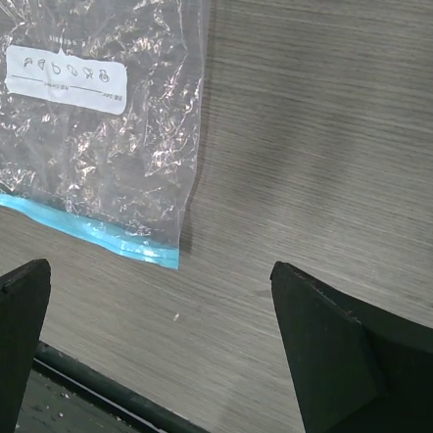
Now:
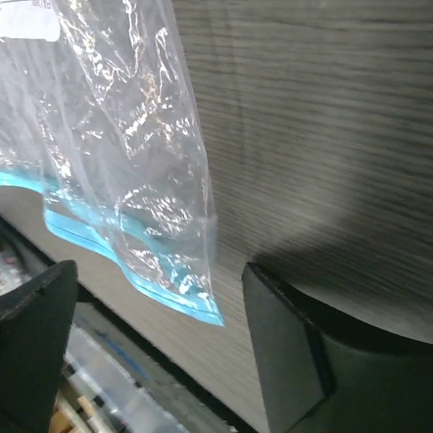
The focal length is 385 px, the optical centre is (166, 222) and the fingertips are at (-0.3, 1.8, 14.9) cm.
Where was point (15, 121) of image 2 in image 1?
[19, 153]
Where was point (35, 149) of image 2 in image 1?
[30, 174]
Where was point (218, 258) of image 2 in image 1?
[181, 232]
